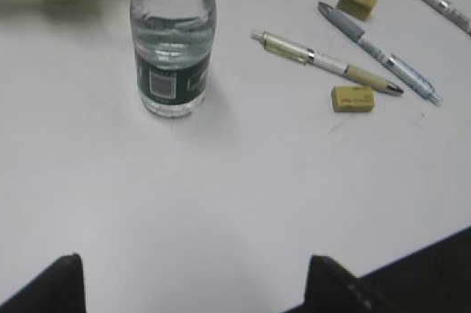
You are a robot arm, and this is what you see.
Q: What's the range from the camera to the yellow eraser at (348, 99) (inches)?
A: 15.3 inches
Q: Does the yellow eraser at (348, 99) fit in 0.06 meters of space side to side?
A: yes
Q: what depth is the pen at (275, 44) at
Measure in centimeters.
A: 41.5 centimeters
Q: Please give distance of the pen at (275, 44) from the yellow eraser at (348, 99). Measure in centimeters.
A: 8.5 centimeters
